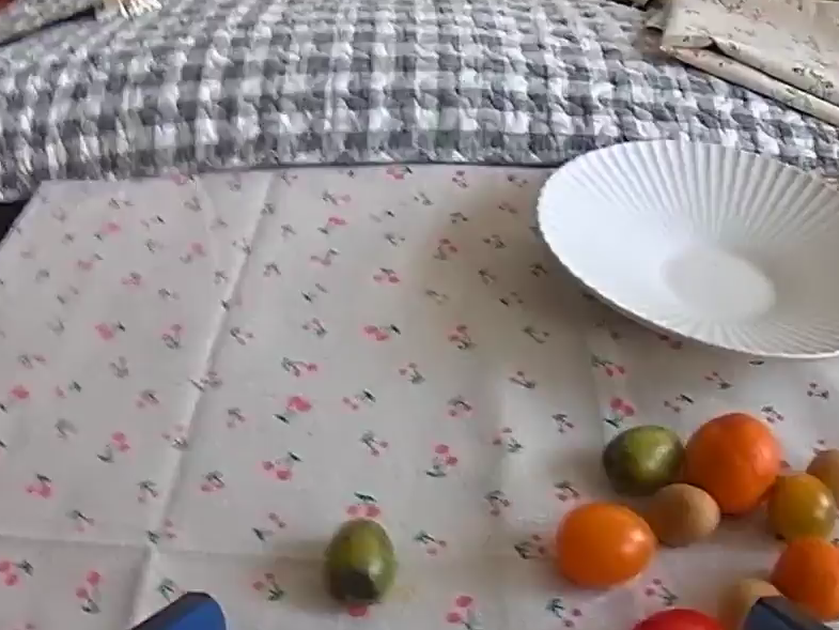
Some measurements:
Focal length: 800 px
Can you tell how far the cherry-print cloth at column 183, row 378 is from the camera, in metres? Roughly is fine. approximately 0.38 m
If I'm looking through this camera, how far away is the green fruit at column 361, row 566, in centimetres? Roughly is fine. approximately 29 cm
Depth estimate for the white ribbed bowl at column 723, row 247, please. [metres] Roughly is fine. approximately 0.47 m
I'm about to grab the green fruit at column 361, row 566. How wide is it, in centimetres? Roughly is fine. approximately 3 cm
